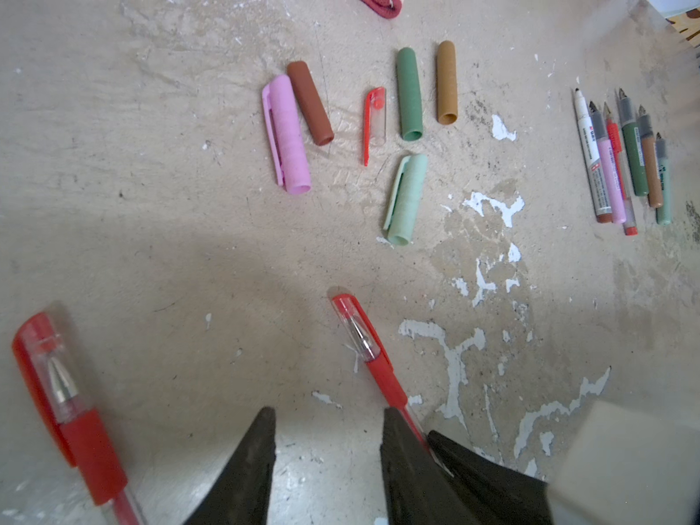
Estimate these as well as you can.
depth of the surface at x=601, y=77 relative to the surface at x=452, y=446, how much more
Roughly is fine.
Approximately 20 cm.
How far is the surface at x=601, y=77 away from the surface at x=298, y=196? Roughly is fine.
Approximately 41 cm.
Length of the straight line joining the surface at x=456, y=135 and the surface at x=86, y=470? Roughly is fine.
Approximately 26 cm.
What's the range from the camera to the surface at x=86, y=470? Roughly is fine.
Approximately 9 cm.
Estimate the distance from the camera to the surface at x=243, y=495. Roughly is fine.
Approximately 6 cm.
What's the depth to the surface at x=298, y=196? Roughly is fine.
Approximately 16 cm.
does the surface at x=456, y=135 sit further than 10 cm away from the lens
Yes.
